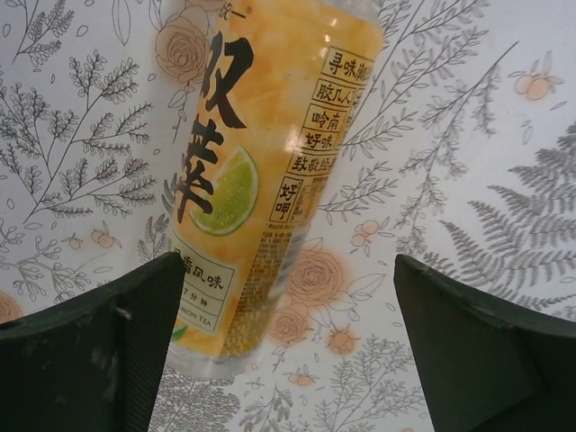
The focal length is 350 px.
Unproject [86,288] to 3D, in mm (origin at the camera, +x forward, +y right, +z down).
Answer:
(230, -130, 47)

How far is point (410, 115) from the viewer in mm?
176

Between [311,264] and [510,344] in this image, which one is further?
[311,264]

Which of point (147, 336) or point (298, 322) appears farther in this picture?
point (298, 322)

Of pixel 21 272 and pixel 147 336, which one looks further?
pixel 21 272

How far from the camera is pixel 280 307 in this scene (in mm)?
230

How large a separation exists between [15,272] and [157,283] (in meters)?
0.175

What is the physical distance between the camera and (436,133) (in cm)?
17.9

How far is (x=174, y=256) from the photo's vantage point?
146 mm

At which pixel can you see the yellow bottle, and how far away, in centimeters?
[270, 162], 12.7 centimeters

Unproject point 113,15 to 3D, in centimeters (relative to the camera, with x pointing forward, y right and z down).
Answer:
(16.3, -8.0, -9.4)

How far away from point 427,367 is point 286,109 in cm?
9.3

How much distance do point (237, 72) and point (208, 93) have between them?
16 millimetres

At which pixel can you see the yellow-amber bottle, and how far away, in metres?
(261,180), 0.130 metres

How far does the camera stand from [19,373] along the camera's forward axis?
0.057 metres

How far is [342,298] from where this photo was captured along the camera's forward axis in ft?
0.735

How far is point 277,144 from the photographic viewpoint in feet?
0.408

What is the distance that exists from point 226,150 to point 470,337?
95mm

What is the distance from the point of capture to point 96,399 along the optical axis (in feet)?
0.258
